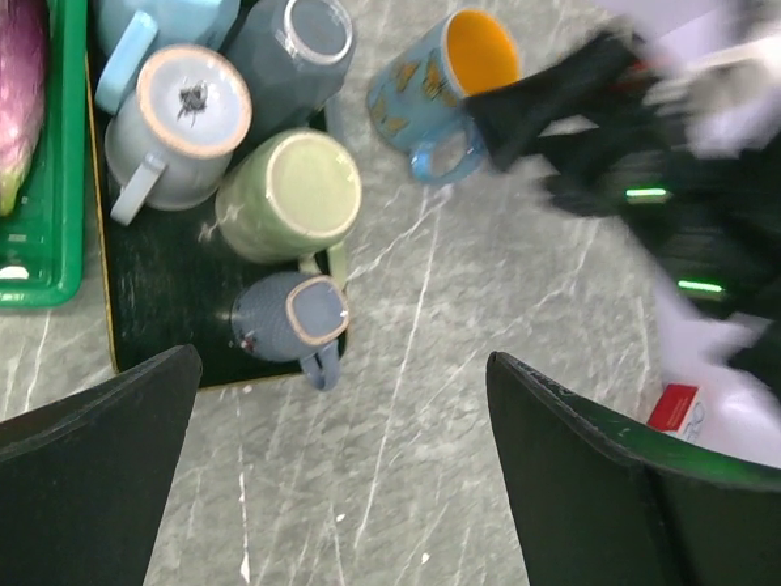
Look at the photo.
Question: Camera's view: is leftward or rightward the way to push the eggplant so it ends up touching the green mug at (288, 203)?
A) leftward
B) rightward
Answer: B

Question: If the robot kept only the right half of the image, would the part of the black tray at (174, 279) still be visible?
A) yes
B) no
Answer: B

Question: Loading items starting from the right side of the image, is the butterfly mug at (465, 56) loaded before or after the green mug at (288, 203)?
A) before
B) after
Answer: A

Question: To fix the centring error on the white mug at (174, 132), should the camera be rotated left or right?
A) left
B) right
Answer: A

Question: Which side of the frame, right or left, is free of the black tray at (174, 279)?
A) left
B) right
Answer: B

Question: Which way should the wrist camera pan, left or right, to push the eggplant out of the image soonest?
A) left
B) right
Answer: B

